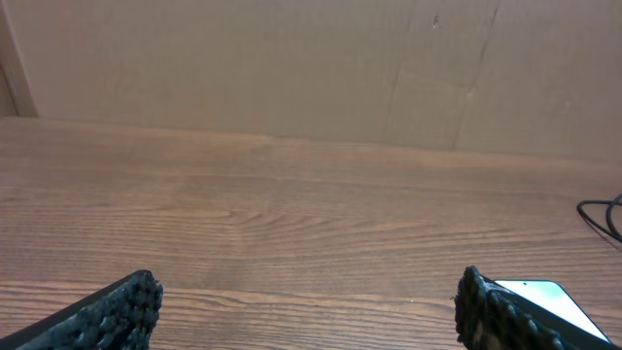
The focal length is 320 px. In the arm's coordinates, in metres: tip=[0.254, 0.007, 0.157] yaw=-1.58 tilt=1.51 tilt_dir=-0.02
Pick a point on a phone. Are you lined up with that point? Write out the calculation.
Phone: at (545, 293)
Where the gripper would land if it went straight down: below the picture
Gap right in the picture ≈ 0.252 m
Gap up in the picture ≈ 0.148 m
Picture right, in the arm's axes = (cos(yaw), sin(yaw)) = (cos(-1.58), sin(-1.58)) = (-0.009, -1.000)
Picture up, in the arm's axes = (-sin(yaw), cos(yaw)) = (1.000, -0.009)
Move = gap right × picture right + gap up × picture up = 0.252 × (-0.009, -1.000) + 0.148 × (1.000, -0.009) = (0.146, -0.253) m
New position = tip + move = (0.254, 0.007) + (0.146, -0.253) = (0.400, -0.246) m
Length of the move = √(0.146² + (-0.253)²) = 0.292 m
Lined up (within 0.02 m)? 0.292 ≥ 0.02, so no
